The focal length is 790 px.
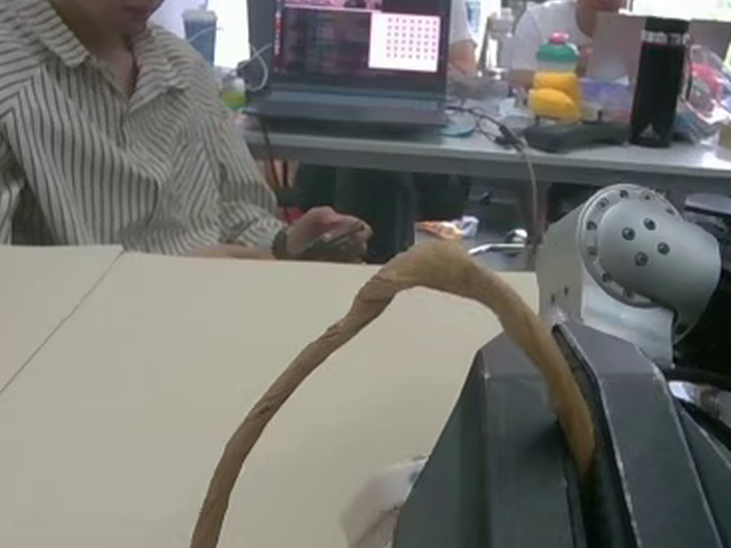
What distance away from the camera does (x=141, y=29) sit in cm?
95.1

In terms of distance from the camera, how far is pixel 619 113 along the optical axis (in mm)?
1275

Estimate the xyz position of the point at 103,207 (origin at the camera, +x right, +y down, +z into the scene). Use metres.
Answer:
(-0.292, -0.075, 0.930)

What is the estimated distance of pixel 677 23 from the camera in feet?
3.697

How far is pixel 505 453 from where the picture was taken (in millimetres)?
65

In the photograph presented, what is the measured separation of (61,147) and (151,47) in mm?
170

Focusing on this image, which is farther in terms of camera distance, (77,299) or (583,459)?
(77,299)

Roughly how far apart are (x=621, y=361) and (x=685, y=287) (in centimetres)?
29.2

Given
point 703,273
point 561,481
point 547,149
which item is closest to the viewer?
point 561,481

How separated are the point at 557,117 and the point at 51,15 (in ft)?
2.379

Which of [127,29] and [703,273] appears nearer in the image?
[703,273]

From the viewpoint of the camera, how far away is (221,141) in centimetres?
104.5

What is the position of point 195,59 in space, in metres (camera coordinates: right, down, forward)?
(-0.214, -0.274, 1.042)

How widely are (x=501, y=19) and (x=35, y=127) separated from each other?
95.3 cm

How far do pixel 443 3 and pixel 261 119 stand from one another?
34.5 centimetres

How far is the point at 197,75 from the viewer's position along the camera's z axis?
1.036 meters

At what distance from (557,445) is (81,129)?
921mm

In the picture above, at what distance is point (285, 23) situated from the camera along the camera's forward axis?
1304mm

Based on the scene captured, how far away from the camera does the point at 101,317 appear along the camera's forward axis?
25.46 inches

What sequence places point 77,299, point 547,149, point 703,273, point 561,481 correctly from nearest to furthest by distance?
point 561,481
point 703,273
point 77,299
point 547,149

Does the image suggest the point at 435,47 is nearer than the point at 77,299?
No

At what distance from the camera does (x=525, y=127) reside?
1203 mm

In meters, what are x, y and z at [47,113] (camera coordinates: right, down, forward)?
(-0.338, -0.173, 0.893)
